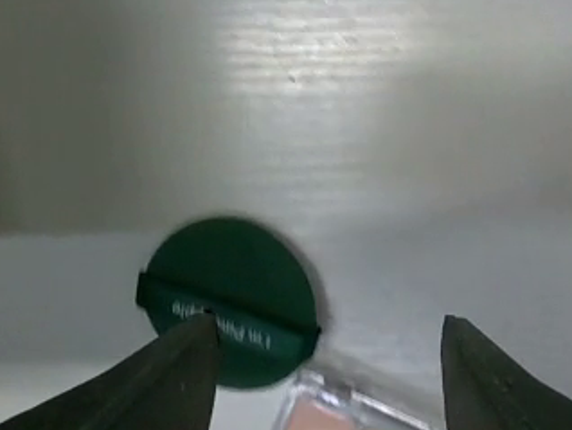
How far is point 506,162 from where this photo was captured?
0.17m

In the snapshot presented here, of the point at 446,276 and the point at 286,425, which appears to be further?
the point at 286,425

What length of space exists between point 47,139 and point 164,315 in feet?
0.20

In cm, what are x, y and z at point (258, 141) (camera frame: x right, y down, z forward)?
(-0.7, -1.9, 19.1)

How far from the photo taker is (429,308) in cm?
18.9

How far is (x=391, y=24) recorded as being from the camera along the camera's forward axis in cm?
17.2

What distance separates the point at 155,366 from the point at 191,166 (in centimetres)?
9.4

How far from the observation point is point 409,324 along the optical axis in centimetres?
19.2

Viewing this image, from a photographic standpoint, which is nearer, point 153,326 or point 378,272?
point 378,272

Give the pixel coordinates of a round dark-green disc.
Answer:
(227, 303)

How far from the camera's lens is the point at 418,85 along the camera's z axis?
0.17m

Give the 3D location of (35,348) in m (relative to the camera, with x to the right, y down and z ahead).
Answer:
(-0.080, 0.043, 0.232)

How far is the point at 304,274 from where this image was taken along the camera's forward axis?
193 mm

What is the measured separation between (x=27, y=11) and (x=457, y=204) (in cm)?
12.7

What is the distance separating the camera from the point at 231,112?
0.626ft

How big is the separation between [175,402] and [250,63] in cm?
9.8

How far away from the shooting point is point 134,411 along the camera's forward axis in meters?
0.10

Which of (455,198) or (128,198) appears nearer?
(455,198)
